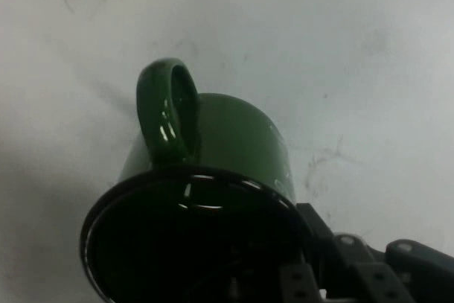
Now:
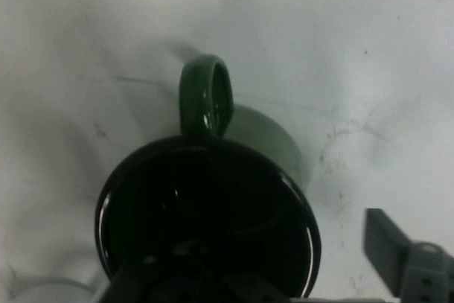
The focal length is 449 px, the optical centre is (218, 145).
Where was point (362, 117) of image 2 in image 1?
[333, 146]
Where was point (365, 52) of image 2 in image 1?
[325, 96]
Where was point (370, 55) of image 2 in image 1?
[329, 97]
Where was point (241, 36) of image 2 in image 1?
[229, 95]
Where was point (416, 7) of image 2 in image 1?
[355, 59]
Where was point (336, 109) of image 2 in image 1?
[312, 142]
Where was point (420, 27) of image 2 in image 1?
[361, 73]
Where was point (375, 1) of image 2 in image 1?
[325, 58]
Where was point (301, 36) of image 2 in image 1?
[275, 90]
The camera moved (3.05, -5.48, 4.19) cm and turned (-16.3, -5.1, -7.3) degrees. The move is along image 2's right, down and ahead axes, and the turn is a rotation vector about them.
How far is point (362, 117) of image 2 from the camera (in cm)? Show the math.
Match in image 1: (333, 146)
Lens distortion: small
With the camera's turn undone = (333, 146) rotated by (16.3, 5.1, 7.3) degrees = (389, 32)
Parallax in y = 32 - 117 = -85 px
Pixels from centre = 32 - 145 = -113 px
Depth = (focal length * move down - pixels from centre * move ahead) / parallax = (449 * (-5.48) - (-113) * 4.19) / (-85) = (-2460.52 - (-473.47)) / (-85) = -1987.05 / (-85) = 23.4 cm
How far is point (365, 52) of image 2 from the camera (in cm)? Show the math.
Match in image 1: (325, 96)
Lens distortion: small
With the camera's turn undone = (325, 96) rotated by (16.3, 5.1, 7.3) degrees = (393, -26)
Parallax in y = -26 - 52 = -78 px
Pixels from centre = -26 - 145 = -171 px
Depth = (focal length * move down - pixels from centre * move ahead) / parallax = (449 * (-5.48) - (-171) * 4.19) / (-78) = (-2460.52 - (-716.49)) / (-78) = -1744.03 / (-78) = 22.4 cm
